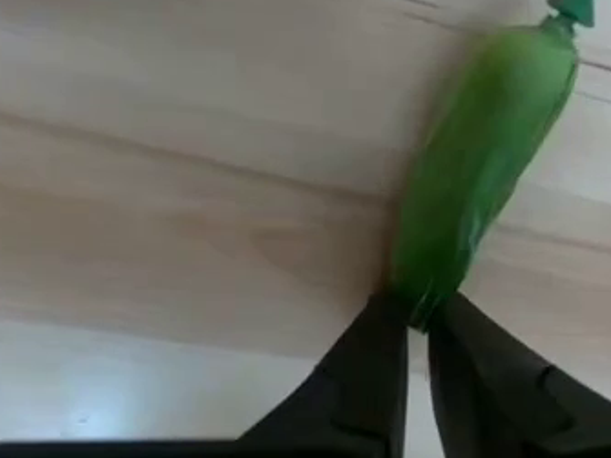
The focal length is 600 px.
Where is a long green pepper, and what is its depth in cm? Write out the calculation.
Pixel: (511, 92)
Edge pixels: (455, 87), (542, 138)
Apparent span = √((542 − 455)² + (138 − 87)²) = 101 px
Physical span ≈ 1.5 cm
Distance from the camera = focal length × physical span / apparent span = 600 × 1.5 / 101 = 8.9 cm
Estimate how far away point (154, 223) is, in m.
0.093
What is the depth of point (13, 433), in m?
0.105
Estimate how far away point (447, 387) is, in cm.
8.5
